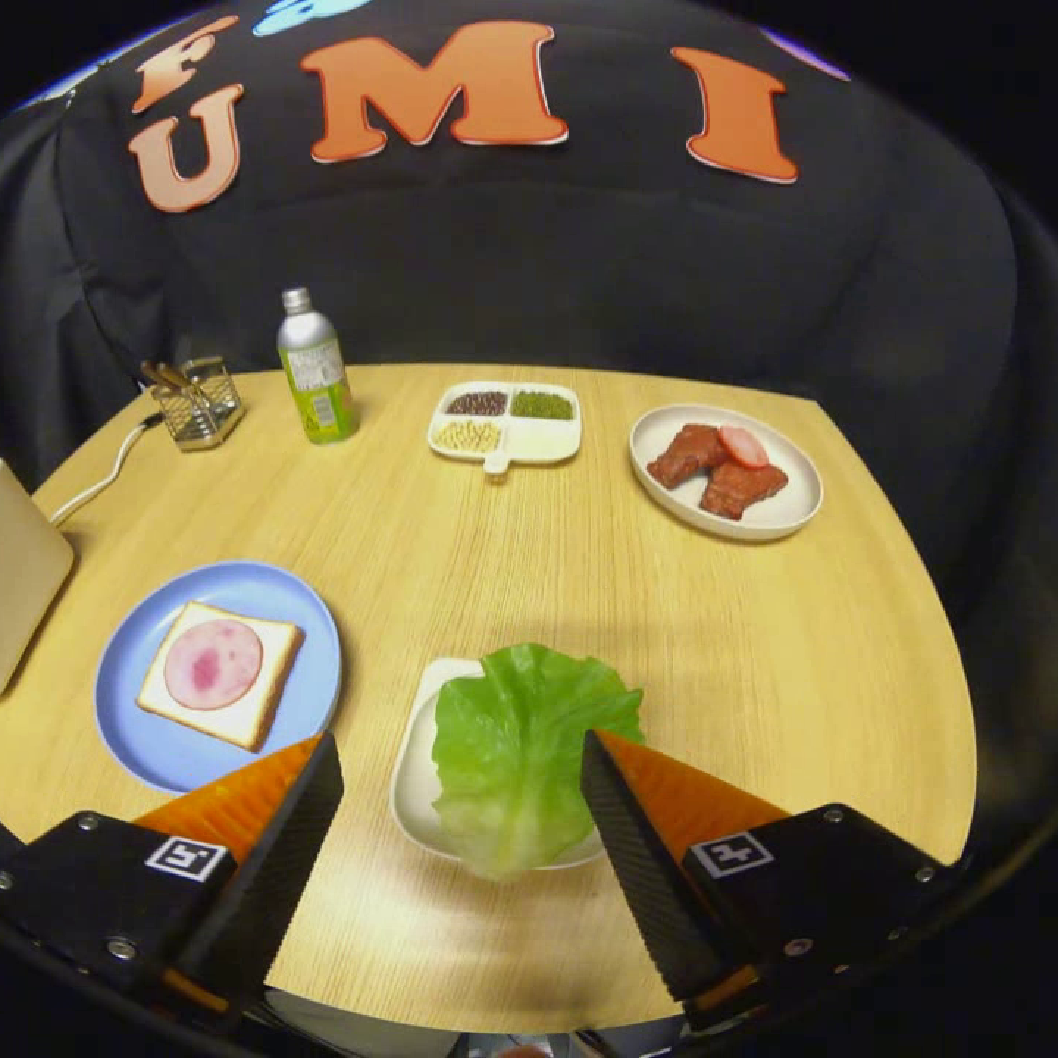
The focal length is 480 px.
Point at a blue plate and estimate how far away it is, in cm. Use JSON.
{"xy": [166, 754], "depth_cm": 25.5}
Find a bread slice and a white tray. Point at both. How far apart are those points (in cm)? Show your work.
Bread slice: at (238, 722), depth ≈ 26.8 cm
White tray: at (540, 438), depth ≈ 47.8 cm
Offset in the image plane ≈ 34.0 cm
Depth offset = 47.8 - 26.8 = 21.0 cm
Straight-line distance = √(offset in the image plane² + depth offset²) = √(34.0² + 21.0²) = 40.0 cm
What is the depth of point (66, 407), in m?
0.79
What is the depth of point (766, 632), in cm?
30.9
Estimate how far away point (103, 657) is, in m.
0.29
